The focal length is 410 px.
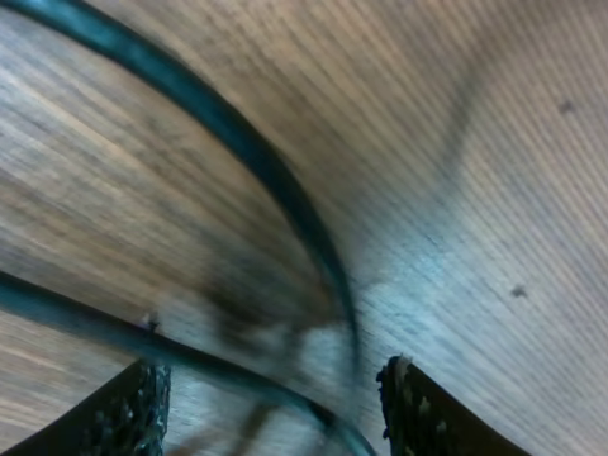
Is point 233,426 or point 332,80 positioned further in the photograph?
point 233,426

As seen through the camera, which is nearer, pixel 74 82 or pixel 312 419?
pixel 74 82

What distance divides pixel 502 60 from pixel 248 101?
0.06 metres

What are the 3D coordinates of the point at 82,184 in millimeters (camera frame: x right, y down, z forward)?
(-41, -8, 73)

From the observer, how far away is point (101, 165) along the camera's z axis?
73 mm

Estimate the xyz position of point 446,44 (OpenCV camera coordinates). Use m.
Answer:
(0.029, -0.037, 0.085)

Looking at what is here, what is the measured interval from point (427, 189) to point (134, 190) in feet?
0.21

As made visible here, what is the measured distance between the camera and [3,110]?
0.06m

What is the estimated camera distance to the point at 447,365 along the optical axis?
0.421 ft

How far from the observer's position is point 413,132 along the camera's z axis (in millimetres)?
90

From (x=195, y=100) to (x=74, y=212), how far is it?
0.03 meters

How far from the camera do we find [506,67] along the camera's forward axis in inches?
3.58

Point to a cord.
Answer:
[255,165]

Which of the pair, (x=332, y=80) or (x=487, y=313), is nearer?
(x=332, y=80)

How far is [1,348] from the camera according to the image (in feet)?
0.27

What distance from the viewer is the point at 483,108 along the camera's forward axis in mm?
94

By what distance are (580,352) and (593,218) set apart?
57 millimetres

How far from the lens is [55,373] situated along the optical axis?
8.7cm
